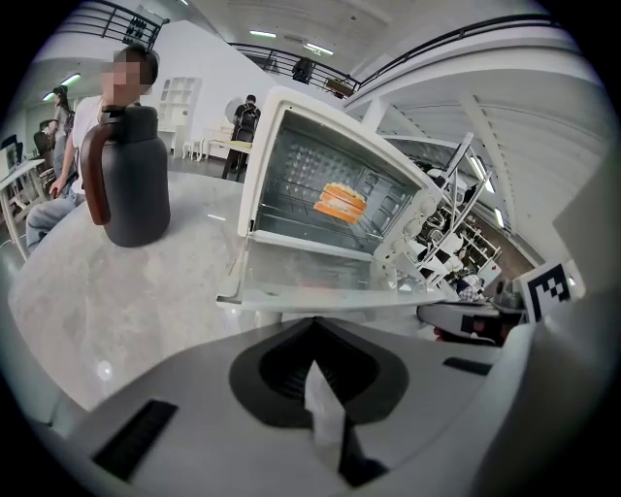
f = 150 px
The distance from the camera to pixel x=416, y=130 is 236.9 centimetres.
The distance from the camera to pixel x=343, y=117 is 16.3 centimetres.
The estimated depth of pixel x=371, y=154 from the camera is 22.5 centimetres.
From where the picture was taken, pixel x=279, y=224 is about 32.8 centimetres away.
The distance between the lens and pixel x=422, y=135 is 237.4 centimetres.
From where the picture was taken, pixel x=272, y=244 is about 29.6 centimetres away.
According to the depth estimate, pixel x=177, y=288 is 15.7 centimetres from the camera.
